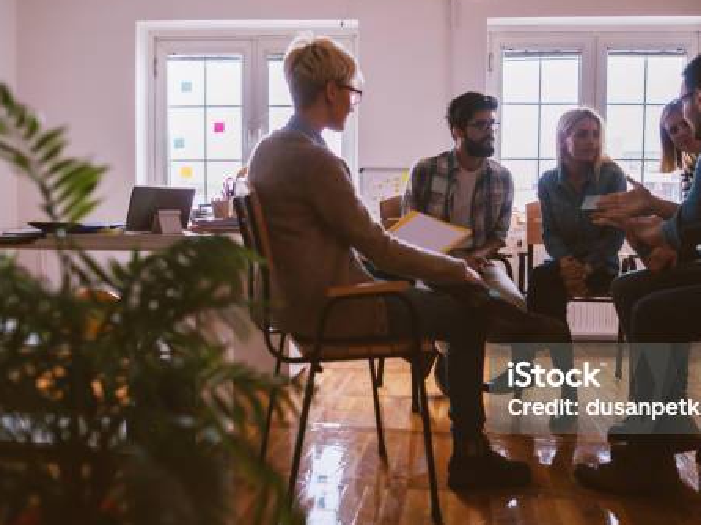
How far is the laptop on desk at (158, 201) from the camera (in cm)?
265.8
